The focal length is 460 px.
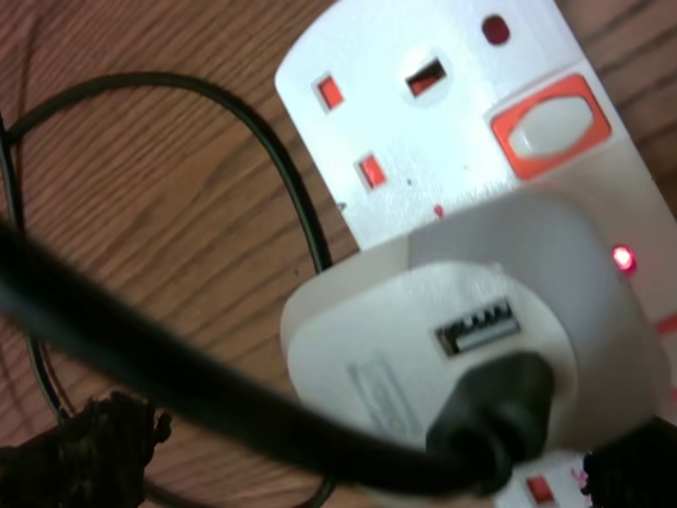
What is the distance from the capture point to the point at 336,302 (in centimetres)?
8.4

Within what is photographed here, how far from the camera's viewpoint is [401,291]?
0.252 ft

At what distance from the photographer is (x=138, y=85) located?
0.565 ft

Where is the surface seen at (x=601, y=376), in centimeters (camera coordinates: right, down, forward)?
(3.9, 1.8, 6.4)

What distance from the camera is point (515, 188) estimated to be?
9.5 cm

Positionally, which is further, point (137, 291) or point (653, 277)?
point (137, 291)

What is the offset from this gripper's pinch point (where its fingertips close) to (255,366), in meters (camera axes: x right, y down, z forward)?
(-0.038, 0.007, 0.079)

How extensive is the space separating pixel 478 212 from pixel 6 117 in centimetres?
22.8

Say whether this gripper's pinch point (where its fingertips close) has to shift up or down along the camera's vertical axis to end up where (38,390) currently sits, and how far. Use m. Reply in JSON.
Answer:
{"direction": "down", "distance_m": 0.035}

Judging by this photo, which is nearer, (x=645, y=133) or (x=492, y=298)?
(x=492, y=298)

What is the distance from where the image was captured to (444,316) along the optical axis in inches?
2.89

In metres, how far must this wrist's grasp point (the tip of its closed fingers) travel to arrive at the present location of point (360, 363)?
0.019

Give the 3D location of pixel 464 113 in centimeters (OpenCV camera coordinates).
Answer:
(2.8, -3.1, 9.7)

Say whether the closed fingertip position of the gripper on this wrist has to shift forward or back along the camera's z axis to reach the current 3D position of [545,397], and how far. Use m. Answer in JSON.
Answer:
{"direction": "back", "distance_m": 0.036}

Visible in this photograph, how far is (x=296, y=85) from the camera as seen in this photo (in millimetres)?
116

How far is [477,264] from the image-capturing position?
6.9cm

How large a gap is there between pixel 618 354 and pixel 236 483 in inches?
6.69

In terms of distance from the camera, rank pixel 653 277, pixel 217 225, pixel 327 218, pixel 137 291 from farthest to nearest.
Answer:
pixel 137 291
pixel 217 225
pixel 327 218
pixel 653 277

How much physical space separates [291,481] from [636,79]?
17.2 cm

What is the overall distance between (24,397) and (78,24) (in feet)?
0.617

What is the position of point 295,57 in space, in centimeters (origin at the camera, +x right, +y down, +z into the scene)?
(-1.0, -4.9, 11.4)

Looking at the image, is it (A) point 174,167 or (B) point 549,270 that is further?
(A) point 174,167

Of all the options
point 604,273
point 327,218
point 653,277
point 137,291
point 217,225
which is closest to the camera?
point 604,273

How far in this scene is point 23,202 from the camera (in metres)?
0.221

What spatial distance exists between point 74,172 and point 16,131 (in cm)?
3.6

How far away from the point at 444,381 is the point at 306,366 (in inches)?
1.09

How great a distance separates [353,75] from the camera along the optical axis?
0.108 m
